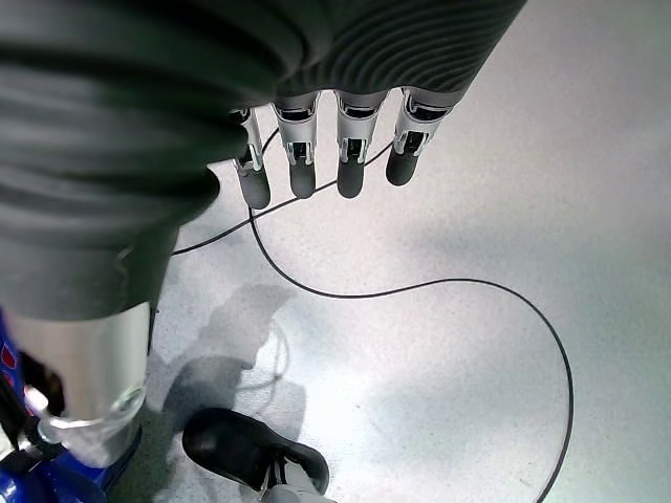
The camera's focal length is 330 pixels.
Question: depth from camera for the surface at column 467, row 364
Answer: Maybe 0.542m.

Question: How far from the surface at column 383, row 89 is the surface at column 467, row 364?
Answer: Roughly 0.553m.

Question: What is the distance between the camera and the surface at column 366, row 469?
Answer: Estimated at 0.490m.

Question: what is distance of the surface at column 383, row 89 to the camera
Answer: I'd say 0.080m.

Question: Ranking the surface at column 541, row 124 and the surface at column 341, row 114 by distance from the camera, which comes out farther?
Answer: The surface at column 541, row 124 is further away.

Question: Along the viewing direction, how far away is the surface at column 497, row 173?
Answer: The surface at column 497, row 173 sits about 0.649m away.

Question: Q: distance between the surface at column 366, row 469 and the surface at column 341, row 114?
Answer: They're about 0.513m apart.

